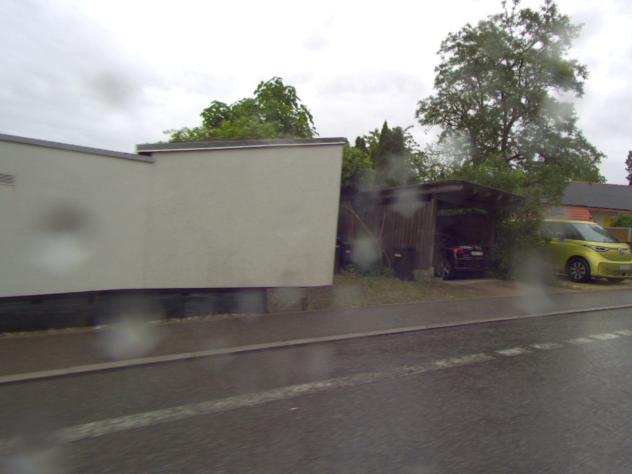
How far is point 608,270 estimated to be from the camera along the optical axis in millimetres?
11764

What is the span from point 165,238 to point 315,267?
2486mm

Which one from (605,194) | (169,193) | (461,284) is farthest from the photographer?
(605,194)

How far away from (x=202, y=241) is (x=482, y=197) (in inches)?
328

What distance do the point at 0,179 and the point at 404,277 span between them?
8332 mm

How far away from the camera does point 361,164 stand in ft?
42.1

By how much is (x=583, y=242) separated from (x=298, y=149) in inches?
380

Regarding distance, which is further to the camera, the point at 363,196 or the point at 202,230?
the point at 363,196

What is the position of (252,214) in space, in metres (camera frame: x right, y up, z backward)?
(-1.02, 0.34, -6.88)

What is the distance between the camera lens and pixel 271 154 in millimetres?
6906

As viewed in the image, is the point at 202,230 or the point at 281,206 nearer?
the point at 202,230

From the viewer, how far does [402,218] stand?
459 inches

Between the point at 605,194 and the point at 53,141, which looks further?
the point at 605,194

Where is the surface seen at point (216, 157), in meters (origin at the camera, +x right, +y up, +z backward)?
(-1.52, 1.18, -6.57)

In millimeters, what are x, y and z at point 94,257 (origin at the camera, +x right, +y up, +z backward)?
(-2969, -264, -5914)

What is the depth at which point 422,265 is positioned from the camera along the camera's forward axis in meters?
11.0

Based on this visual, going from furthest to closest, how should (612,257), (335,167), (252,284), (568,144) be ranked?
(568,144), (612,257), (335,167), (252,284)

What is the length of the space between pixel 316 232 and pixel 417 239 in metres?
4.65

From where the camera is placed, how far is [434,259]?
11919mm

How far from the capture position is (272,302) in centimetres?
694

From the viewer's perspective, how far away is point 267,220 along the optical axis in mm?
6975

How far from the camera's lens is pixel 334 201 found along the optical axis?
752 centimetres

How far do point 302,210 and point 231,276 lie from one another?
158cm
